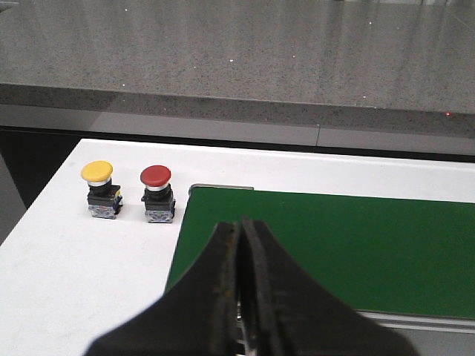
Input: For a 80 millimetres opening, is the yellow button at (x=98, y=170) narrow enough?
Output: Yes
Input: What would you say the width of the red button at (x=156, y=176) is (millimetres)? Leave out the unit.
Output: 38
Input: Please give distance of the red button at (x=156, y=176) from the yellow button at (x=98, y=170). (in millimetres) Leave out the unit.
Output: 74
